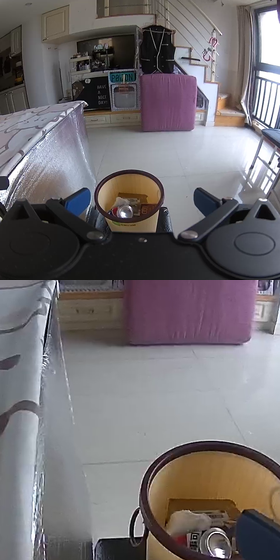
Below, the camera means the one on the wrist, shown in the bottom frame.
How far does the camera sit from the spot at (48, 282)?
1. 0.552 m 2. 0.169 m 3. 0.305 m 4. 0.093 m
1.
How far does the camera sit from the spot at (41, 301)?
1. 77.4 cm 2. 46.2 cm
2.
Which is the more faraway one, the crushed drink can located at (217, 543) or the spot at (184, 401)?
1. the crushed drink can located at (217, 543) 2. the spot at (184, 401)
2.
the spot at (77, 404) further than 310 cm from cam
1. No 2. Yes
1.
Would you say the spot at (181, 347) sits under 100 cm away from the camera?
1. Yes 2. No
2.
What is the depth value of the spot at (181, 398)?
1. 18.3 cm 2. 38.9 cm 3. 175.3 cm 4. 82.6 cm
3.
